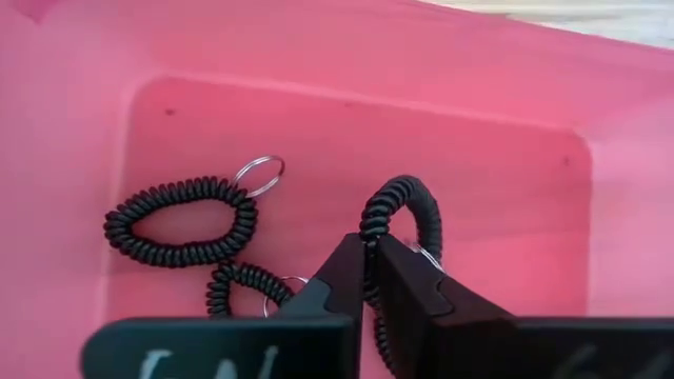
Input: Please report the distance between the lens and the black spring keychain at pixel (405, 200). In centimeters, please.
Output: 11.9 centimeters
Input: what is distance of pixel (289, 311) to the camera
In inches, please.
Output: 2.4 inches
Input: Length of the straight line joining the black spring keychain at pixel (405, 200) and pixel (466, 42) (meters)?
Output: 0.058 meters
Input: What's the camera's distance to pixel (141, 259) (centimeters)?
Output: 13.8 centimeters
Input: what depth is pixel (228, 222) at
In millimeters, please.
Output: 150 millimeters
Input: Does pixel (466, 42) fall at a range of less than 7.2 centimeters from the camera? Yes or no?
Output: No
